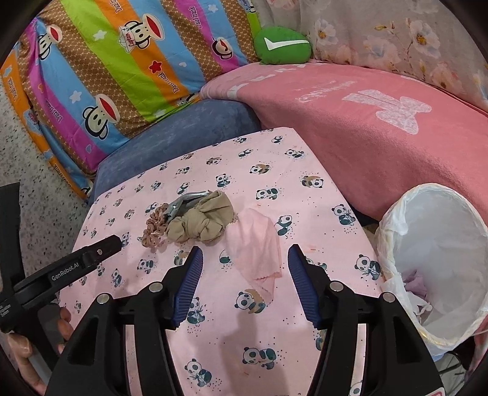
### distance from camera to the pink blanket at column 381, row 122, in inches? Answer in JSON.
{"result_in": 11}

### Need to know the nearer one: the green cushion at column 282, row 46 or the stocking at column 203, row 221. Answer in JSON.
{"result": "stocking"}

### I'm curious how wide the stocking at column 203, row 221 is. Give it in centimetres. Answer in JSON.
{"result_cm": 5}

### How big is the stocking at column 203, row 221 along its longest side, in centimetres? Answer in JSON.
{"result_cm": 9}

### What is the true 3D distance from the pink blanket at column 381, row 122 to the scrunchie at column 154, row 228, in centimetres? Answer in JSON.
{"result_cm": 46}

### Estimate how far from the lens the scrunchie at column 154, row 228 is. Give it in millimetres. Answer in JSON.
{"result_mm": 265}

